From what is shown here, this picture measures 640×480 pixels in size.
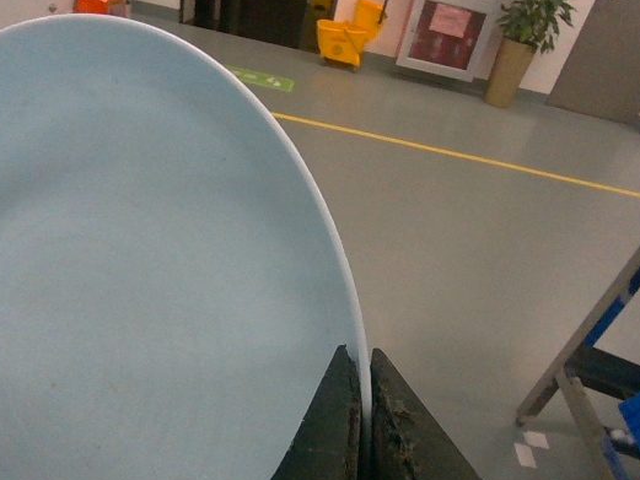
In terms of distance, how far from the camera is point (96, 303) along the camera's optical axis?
132mm

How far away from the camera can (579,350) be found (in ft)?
4.136

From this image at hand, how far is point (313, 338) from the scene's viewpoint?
9.9 cm

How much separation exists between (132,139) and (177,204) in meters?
0.022

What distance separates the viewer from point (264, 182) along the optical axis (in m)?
0.108

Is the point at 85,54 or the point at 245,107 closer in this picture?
the point at 245,107

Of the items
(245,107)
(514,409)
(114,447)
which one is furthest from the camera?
(514,409)

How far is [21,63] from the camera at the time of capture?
0.430 feet

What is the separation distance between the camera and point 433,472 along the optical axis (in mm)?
67

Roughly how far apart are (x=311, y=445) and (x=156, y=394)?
0.215 ft

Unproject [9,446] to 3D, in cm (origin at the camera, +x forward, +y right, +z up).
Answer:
(13.2, -8.5, -5.7)

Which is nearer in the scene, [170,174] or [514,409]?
[170,174]

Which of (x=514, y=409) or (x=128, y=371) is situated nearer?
(x=128, y=371)

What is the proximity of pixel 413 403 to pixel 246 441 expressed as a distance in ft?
0.169

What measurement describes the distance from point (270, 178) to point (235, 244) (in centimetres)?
2.4

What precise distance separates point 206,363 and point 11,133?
9.0 centimetres

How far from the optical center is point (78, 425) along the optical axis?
12.7 centimetres

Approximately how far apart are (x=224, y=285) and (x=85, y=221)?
0.049m

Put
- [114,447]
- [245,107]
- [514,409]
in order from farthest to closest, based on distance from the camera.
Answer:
[514,409] > [114,447] > [245,107]

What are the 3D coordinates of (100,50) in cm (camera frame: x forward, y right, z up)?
(12.2, -5.4, 4.7)

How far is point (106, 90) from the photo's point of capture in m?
0.130

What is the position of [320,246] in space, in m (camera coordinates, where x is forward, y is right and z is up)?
(0.096, 0.000, -0.001)

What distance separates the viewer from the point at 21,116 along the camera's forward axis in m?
0.139
